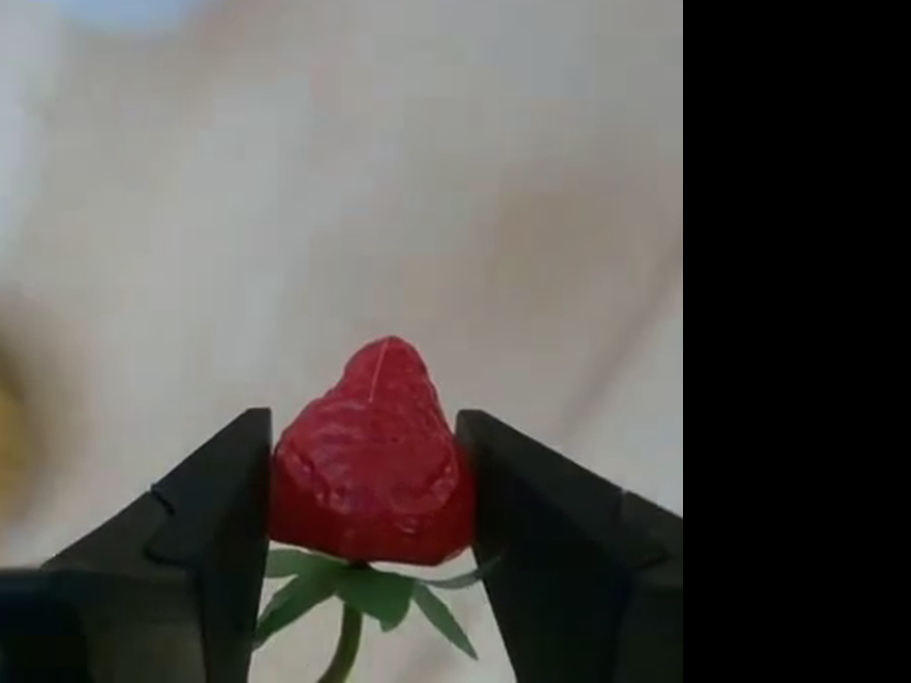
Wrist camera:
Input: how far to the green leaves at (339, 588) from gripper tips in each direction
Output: 1 cm left, then 1 cm down, then 2 cm back
